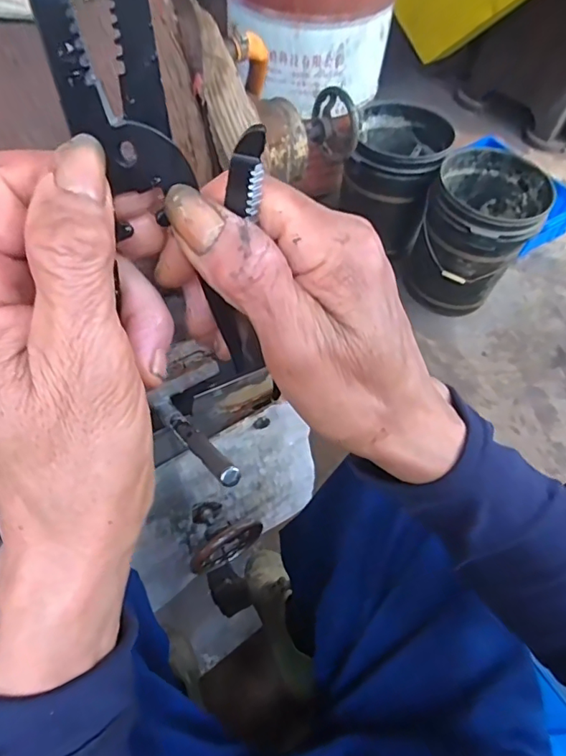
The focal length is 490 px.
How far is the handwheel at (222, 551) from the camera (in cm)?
68.6
